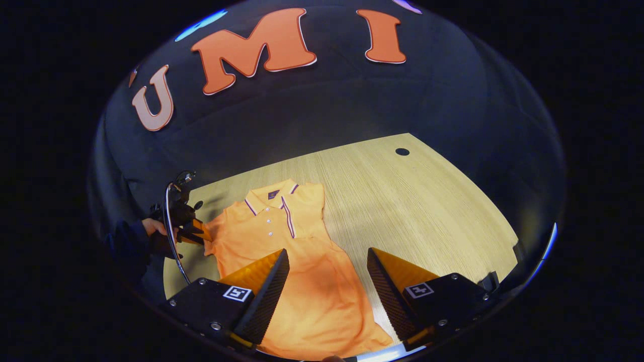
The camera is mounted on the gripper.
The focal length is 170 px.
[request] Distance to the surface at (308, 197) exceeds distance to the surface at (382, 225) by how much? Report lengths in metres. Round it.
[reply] Roughly 0.09 metres.
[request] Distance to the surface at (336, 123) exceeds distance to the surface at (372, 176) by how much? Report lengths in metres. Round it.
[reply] Roughly 0.07 metres.
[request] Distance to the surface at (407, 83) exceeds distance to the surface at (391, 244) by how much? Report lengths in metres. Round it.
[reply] Roughly 0.11 metres.
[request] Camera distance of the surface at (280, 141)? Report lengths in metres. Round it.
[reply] 0.53 metres or so.
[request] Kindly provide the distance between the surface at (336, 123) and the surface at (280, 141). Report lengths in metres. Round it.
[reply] I get 0.21 metres.
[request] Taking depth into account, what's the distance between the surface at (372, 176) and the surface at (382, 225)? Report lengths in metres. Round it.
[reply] It comes to 0.18 metres.
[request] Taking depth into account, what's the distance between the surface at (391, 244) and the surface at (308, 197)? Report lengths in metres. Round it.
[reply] approx 0.24 metres
